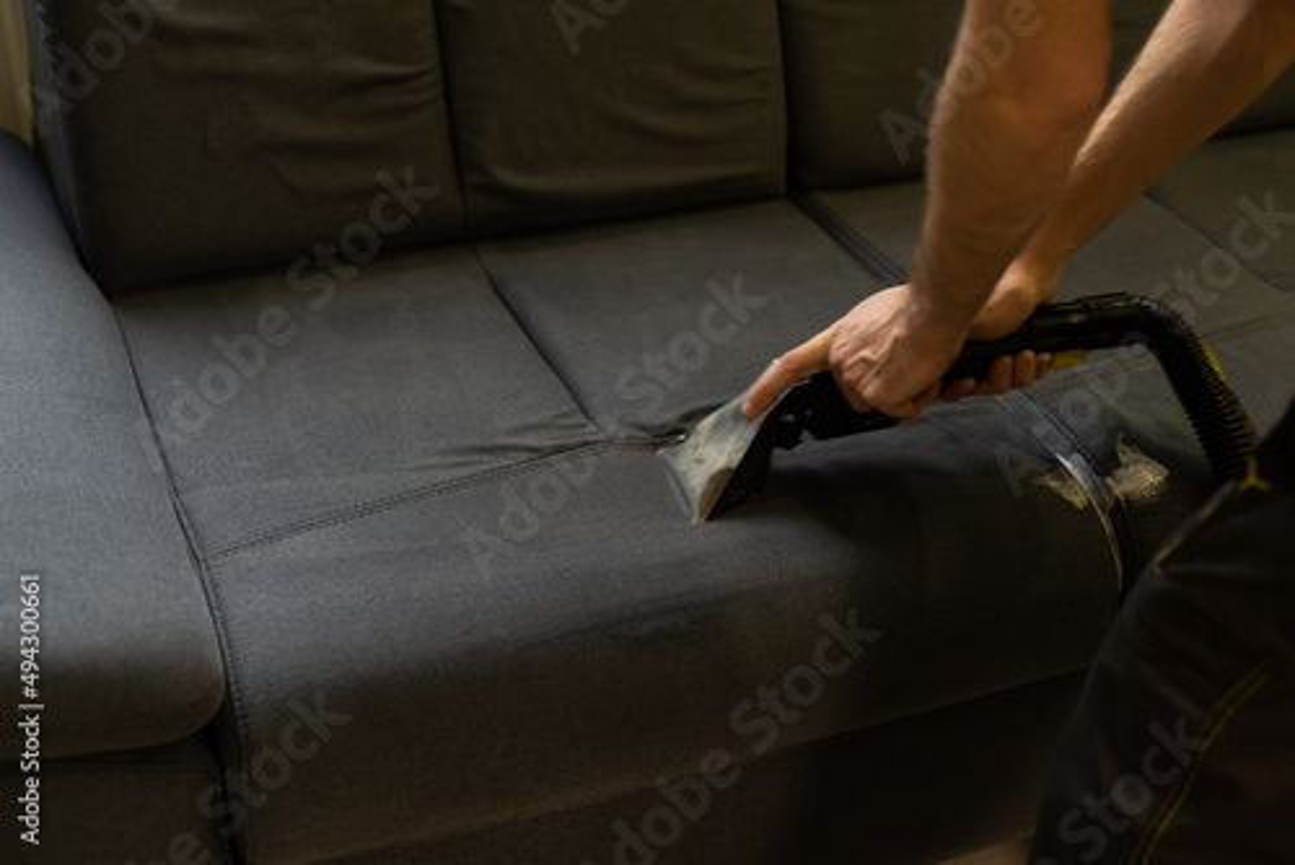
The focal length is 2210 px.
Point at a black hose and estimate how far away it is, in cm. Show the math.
Location: (1197, 387)
Endpoints: (1135, 296), (1244, 472)
Apparent size = √((1244 - 1135)² + (472 - 296)²) = 207 px
Actual size ≈ 17.4 cm
Distance = focal length × actual size / apparent size = 2210 × 17.4 / 207 = 185.8 cm
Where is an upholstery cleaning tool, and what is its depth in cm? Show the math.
Location: (1052, 330)
Endpoints: (659, 454), (1208, 356)
Apparent size = √((1208 - 659)² + (454 - 356)²) = 558 px
Actual size ≈ 46.4 cm
Distance = focal length × actual size / apparent size = 2210 × 46.4 / 558 = 183.8 cm
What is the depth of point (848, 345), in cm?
180.3
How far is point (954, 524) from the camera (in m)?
1.810
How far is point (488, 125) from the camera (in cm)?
210.7
